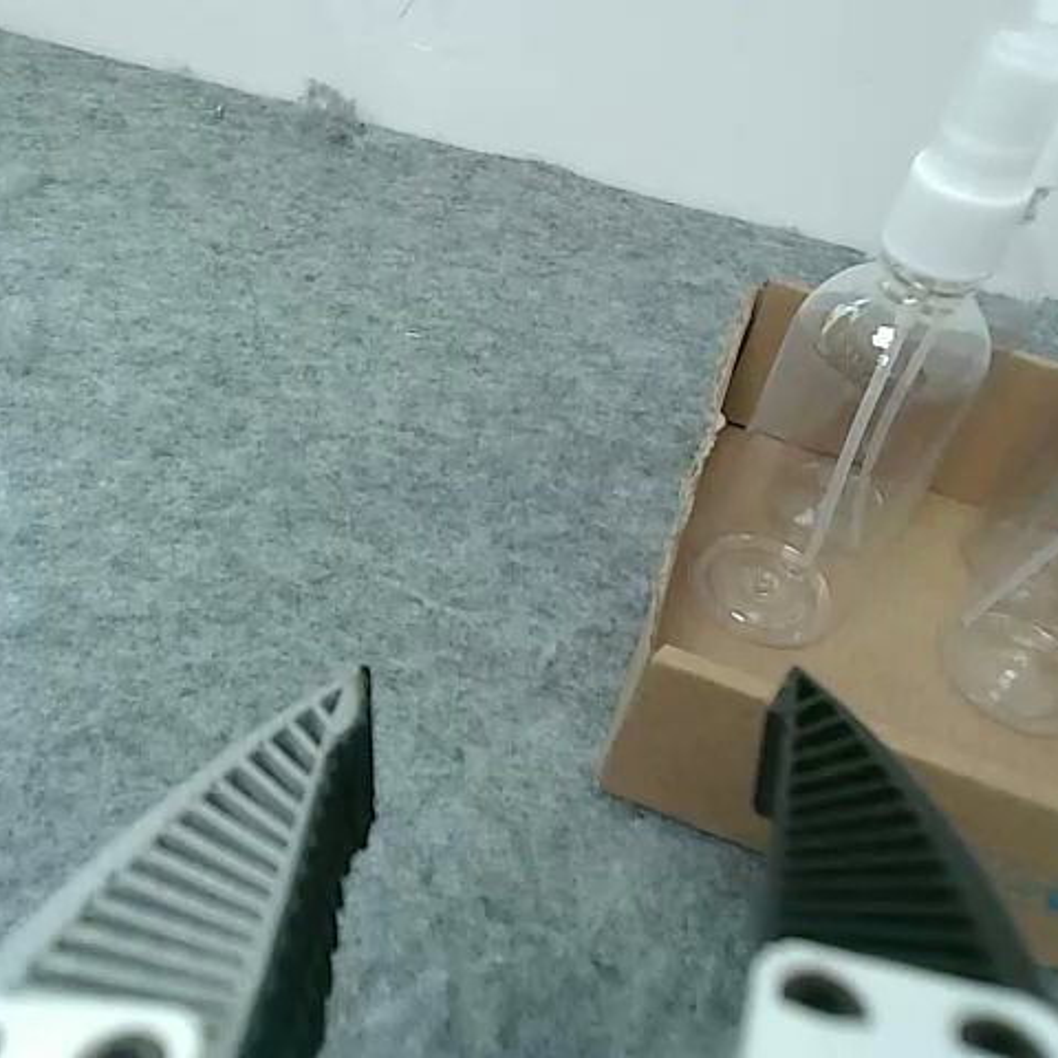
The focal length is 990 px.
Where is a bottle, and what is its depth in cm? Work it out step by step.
Location: (884, 353)
Edge pixels: (819, 289), (984, 373)
Apparent span = sqrt((984 - 819)^2 + (373 - 289)^2) = 185 px
Physical span: about 4.1 cm
Distance = focal length * physical span / apparent span = 990 * 4.1 / 185 = 21.9 cm
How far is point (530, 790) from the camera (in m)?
0.226
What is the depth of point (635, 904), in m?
0.210
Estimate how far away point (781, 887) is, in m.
0.092
